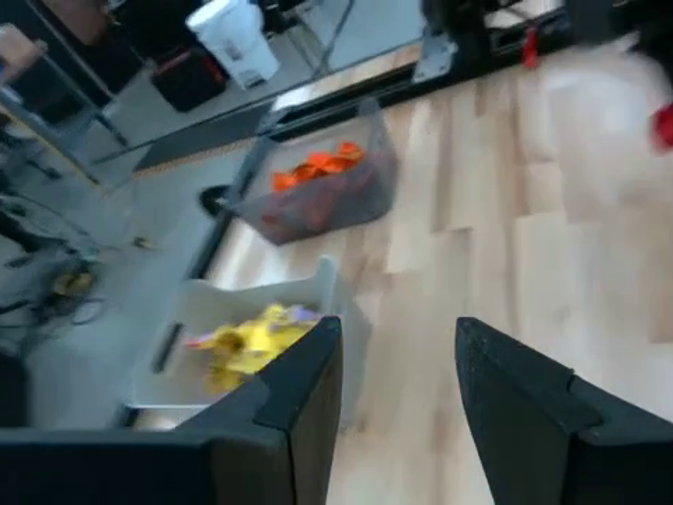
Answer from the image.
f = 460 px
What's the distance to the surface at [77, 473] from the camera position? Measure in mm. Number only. 36
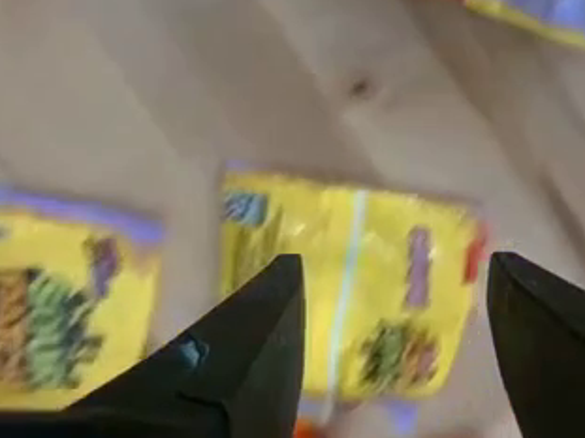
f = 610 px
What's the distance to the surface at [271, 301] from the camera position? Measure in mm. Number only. 84
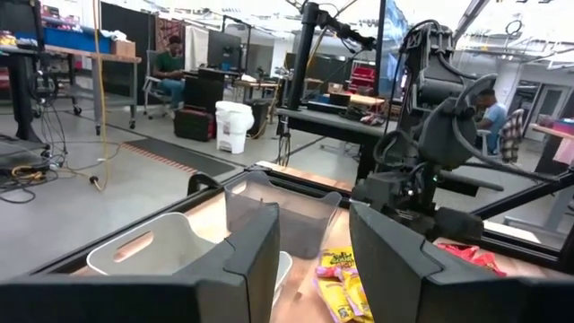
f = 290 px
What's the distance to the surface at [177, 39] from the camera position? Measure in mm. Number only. 4945
